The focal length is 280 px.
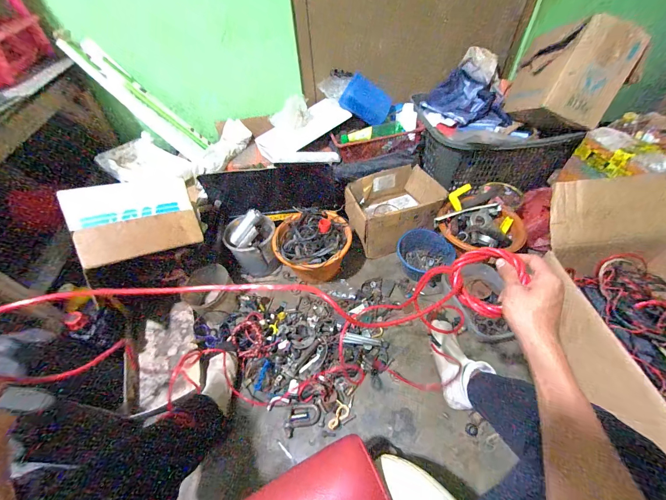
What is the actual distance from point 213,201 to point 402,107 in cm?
78.3

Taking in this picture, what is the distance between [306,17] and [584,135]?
0.978 m

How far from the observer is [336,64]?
1073 mm

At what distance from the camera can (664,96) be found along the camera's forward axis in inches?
46.48

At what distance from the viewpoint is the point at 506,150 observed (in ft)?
3.196

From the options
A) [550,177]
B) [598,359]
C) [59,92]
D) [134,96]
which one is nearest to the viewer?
[598,359]

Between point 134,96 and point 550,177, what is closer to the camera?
point 134,96

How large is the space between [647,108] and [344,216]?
4.635 feet

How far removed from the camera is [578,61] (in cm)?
80.8

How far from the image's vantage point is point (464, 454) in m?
0.675

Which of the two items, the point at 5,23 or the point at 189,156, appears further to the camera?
the point at 189,156

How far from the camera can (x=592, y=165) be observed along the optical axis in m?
0.901

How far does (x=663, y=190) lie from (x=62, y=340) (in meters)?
1.598

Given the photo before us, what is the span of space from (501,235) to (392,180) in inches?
16.90

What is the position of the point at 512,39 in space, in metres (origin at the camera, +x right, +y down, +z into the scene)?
(0.697, -0.818, 1.106)

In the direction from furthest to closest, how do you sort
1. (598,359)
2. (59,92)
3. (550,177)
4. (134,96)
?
(550,177) > (134,96) > (59,92) > (598,359)

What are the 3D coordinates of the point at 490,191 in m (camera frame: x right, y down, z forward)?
(0.558, -0.209, 1.008)

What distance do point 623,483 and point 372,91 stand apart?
1.077 m

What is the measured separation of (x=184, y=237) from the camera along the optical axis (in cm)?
79.7

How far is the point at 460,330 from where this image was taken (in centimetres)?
83.4

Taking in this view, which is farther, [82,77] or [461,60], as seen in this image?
[461,60]

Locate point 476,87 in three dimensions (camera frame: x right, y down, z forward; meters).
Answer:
(0.543, -0.615, 1.078)

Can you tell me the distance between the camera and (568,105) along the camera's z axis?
0.867m
